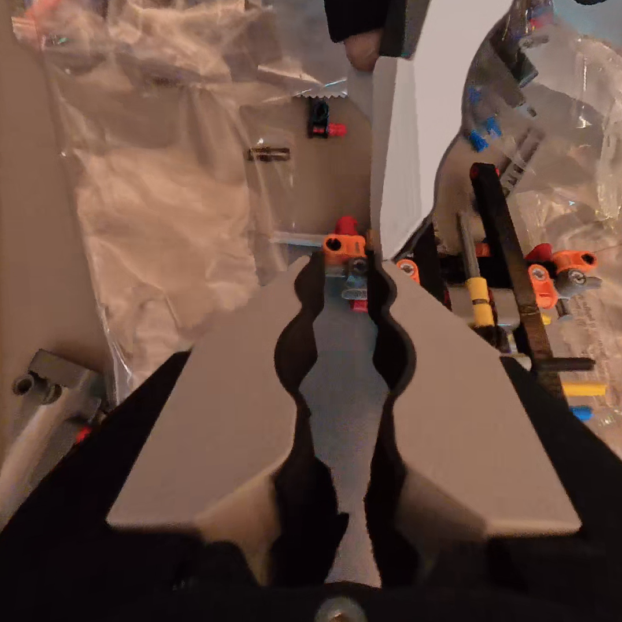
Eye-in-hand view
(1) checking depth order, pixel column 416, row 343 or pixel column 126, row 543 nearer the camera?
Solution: pixel column 126, row 543
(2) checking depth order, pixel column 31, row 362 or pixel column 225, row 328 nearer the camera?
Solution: pixel column 225, row 328
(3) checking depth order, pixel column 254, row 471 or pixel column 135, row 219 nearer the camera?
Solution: pixel column 254, row 471
